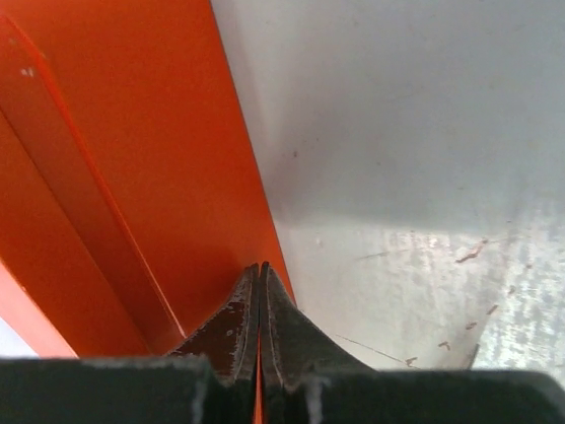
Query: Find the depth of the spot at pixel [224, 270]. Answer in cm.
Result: 14.0
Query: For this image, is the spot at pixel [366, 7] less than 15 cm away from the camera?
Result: Yes.
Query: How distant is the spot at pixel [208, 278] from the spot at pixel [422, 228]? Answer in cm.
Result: 6.4
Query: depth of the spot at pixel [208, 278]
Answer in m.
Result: 0.134
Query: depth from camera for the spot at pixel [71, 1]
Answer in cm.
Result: 9.0
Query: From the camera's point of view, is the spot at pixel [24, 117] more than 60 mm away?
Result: Yes.
